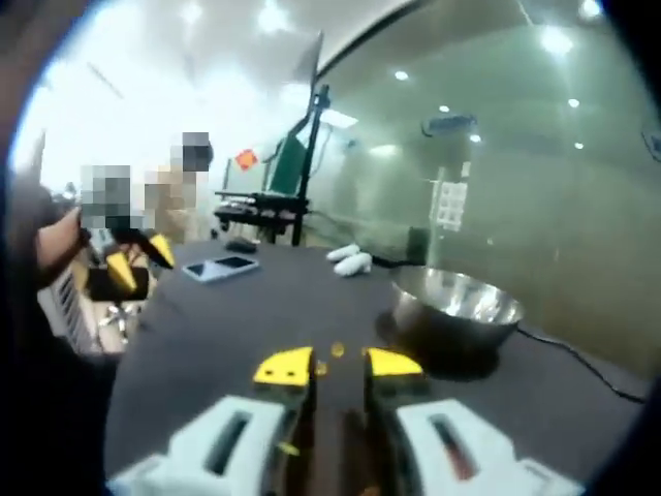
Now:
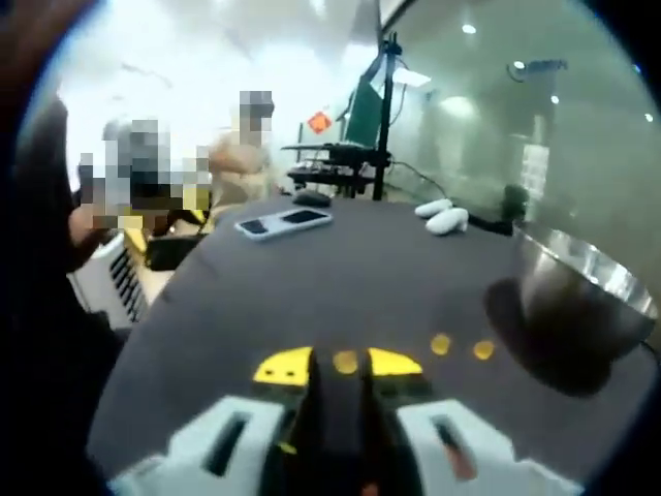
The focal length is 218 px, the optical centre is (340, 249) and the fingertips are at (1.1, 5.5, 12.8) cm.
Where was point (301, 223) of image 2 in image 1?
[234, 269]
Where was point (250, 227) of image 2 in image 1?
[195, 271]
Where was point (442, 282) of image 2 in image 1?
[344, 314]
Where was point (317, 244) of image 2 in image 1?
[251, 286]
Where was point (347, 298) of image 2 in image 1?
[278, 326]
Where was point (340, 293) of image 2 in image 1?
[272, 323]
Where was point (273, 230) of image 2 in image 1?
[214, 274]
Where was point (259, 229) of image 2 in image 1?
[203, 273]
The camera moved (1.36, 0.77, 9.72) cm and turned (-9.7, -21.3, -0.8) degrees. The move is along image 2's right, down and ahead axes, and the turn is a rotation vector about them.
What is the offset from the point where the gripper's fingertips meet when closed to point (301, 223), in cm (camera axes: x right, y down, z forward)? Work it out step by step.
Match in image 1: (234, 269)
Lens distortion: too large to triangulate
Depth by eye ≈ 35.6 cm
Right of the camera = (x - centre x) × depth / focal length = (301 - 340) × 35.6 / 218 = -6.4 cm
Down from the camera = (y - centre y) × depth / focal length = (223 - 249) × 35.6 / 218 = -4.2 cm
From the fingertips = (right, down, depth) - fingertips = (-6.4, -4.2, 35.6) - (1.1, 5.5, 12.8) = (-7.5, -9.7, 22.8) cm
Between the fingers? no
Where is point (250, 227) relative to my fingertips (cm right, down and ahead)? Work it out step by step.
Match in image 1: (195, 271)
Lens distortion: too large to triangulate
Depth by eye ≈ 32.6 cm
Right of the camera ≈ -14.3 cm
Down from the camera ≈ -3.5 cm
From the fingertips = (right, down, depth) - fingertips = (-14.3, -3.5, 32.6) - (1.1, 5.5, 12.8) = (-15.4, -9.0, 19.8) cm
Between the fingers? no
